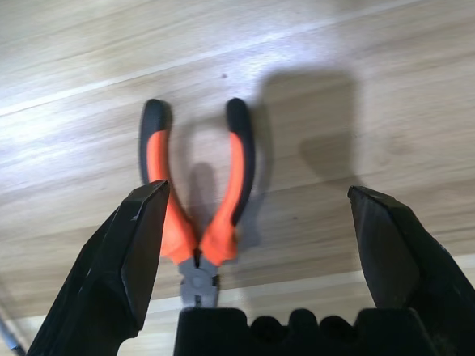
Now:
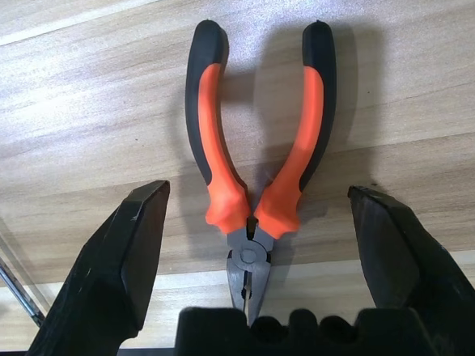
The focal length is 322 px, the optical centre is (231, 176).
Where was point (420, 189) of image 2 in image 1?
[330, 221]
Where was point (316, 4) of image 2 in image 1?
[234, 84]
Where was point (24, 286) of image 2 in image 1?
[7, 320]
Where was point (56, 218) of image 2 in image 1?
[36, 258]
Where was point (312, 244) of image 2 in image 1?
[251, 270]
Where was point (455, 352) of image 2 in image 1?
on the gripper
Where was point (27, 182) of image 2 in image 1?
[11, 227]
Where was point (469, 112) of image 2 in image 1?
[358, 159]
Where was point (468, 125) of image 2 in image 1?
[359, 169]
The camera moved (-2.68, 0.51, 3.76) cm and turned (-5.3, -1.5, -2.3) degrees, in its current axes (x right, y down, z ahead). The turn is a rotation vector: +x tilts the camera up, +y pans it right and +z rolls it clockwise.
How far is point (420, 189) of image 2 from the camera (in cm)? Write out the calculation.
Same point in image 1: (330, 221)
Lens distortion: small
Corrected for the turn = (330, 221) rotated by (5.3, 1.5, 2.3) degrees = (337, 195)
Shift in x = 337 − 420 = -83 px
Pixels from centre = 337 − 231 = 106 px
Depth = (focal length × move right − pixels from centre × move ahead) / shift = (322 × (-2.68) − 106 × 3.76) / (-83) = (-862.96 − 398.56) / (-83) = -1261.52 / (-83) = 15.2 cm
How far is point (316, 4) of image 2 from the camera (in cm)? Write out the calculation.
Same point in image 1: (234, 84)
Lens distortion: small
Corrected for the turn = (234, 84) rotated by (5.3, 1.5, 2.3) degrees = (247, 51)
Shift in x = 247 − 316 = -69 px
Pixels from centre = 247 − 231 = 16 px
Depth = (focal length × move right − pixels from centre × move ahead) / shift = (322 × (-2.68) − 16 × 3.76) / (-69) = (-862.96 − 60.16) / (-69) = -923.12 / (-69) = 13.4 cm
